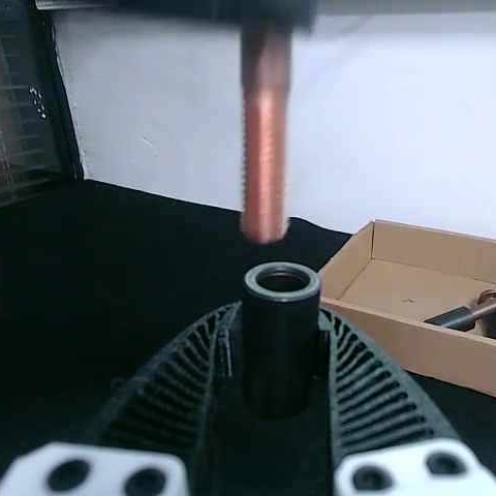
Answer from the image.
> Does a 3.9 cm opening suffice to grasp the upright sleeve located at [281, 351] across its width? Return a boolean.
true
